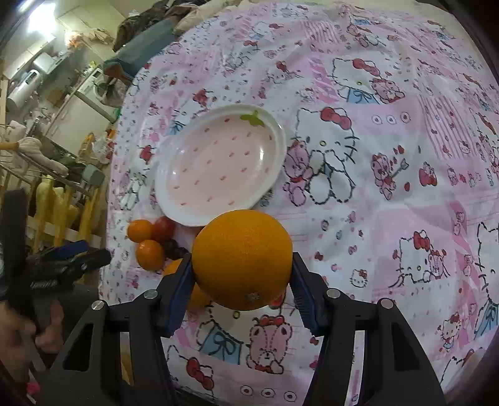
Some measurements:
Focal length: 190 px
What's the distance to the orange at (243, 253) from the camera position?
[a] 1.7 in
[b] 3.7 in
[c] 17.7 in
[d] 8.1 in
b
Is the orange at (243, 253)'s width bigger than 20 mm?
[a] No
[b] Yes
b
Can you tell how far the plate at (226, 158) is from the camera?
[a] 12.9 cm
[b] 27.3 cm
b
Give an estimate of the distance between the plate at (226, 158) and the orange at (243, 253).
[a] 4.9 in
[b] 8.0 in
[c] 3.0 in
b
